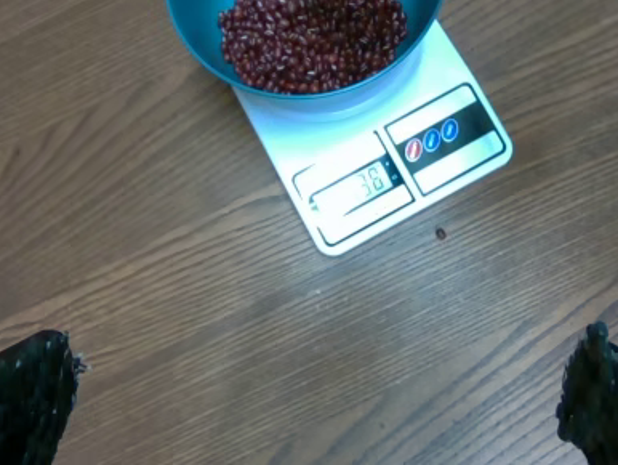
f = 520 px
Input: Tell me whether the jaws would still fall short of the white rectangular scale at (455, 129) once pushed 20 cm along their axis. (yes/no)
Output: Yes.
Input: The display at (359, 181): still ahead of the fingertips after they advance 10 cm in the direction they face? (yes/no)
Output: Yes.
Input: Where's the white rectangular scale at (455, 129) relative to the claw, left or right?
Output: Right.
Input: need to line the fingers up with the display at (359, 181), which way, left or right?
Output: Right.
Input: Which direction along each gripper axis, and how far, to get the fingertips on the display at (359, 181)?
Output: Right 2.1 cm, then down 8.8 cm, then forward 25.1 cm.
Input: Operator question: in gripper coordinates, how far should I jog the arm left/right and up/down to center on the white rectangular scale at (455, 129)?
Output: Right 8.8 cm, then down 5.6 cm.
